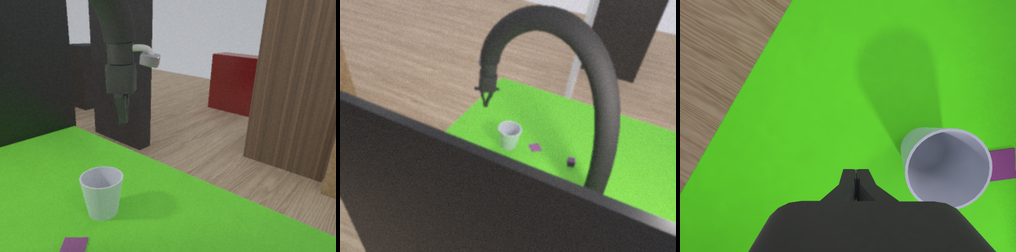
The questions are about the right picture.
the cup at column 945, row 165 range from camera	30.2 cm
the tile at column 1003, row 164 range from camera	31.8 cm
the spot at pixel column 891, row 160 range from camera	32.5 cm
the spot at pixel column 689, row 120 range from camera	97.3 cm
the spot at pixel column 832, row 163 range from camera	32.8 cm
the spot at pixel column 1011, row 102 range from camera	30.7 cm
